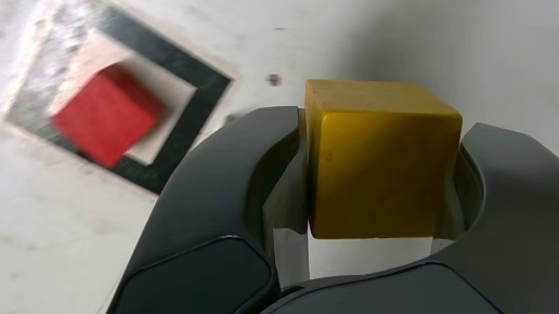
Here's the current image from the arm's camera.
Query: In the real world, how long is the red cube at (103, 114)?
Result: 57 millimeters
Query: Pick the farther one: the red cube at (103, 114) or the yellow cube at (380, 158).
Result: The red cube
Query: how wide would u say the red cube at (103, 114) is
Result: 40 millimeters
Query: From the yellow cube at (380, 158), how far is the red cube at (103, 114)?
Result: 187 millimeters
